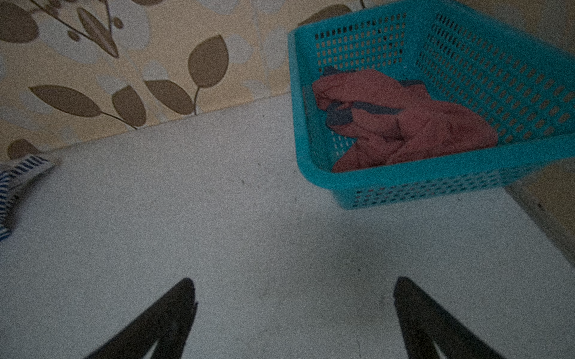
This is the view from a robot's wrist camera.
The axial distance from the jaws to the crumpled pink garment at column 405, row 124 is 16.2 cm.
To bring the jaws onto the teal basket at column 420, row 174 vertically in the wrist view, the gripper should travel 2.2 cm up.
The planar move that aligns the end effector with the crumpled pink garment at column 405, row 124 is 12.9 cm right and 3.3 cm up.
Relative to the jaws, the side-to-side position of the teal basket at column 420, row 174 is 9.5 cm right.
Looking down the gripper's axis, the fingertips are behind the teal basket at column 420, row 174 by 6.9 cm.
